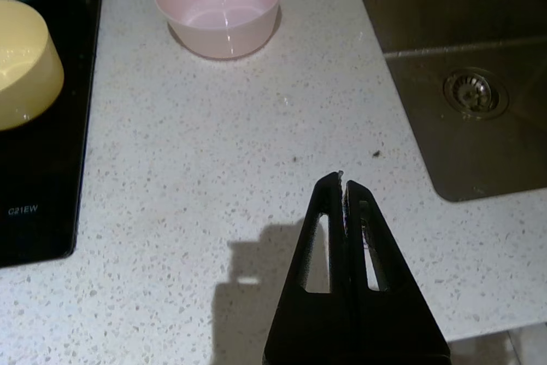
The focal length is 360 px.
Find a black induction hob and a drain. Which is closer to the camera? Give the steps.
Black induction hob: pixel (18, 164), depth: about 30.2 cm
Drain: pixel (475, 92), depth: about 65.6 cm
Depths: 30.2 < 65.6
Closer to the camera: black induction hob
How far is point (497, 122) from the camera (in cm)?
63.0
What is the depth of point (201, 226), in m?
0.292
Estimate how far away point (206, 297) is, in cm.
26.7
